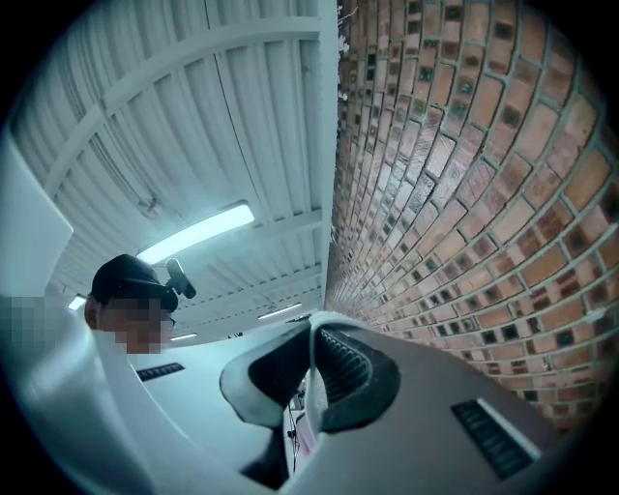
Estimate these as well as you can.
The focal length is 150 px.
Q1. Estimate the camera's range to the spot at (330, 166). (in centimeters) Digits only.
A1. 95.9

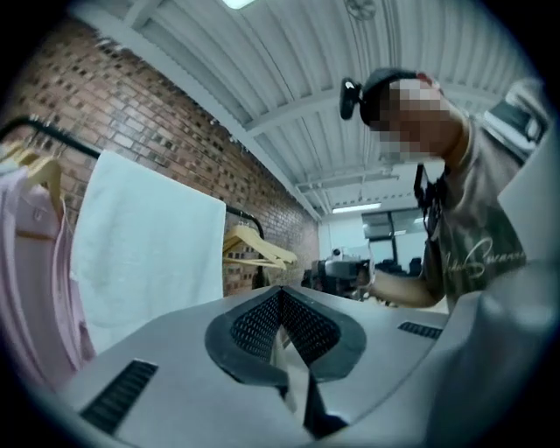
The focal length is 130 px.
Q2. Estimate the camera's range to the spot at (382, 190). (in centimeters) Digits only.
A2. 289.4

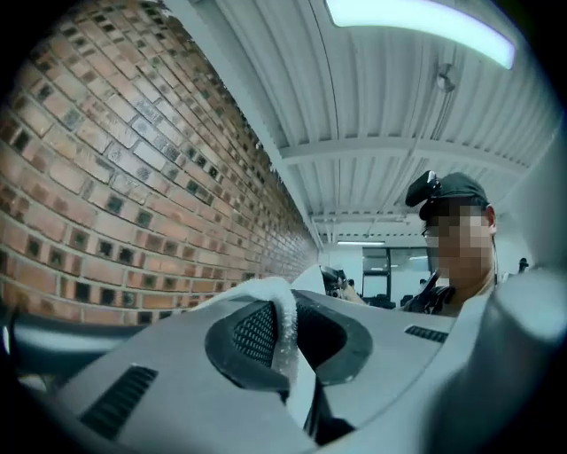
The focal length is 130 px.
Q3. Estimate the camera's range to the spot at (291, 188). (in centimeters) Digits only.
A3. 159.6

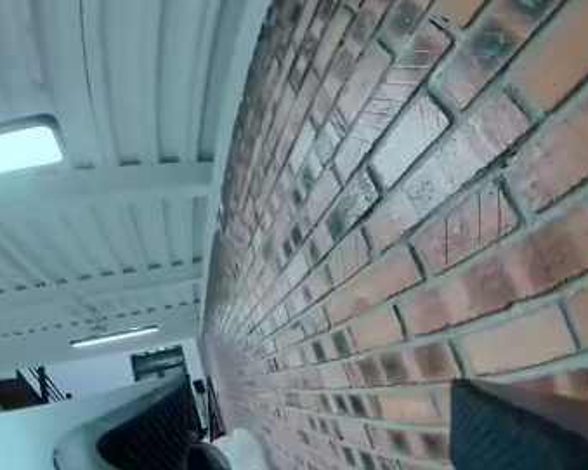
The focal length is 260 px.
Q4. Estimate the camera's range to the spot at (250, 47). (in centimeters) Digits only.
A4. 72.1

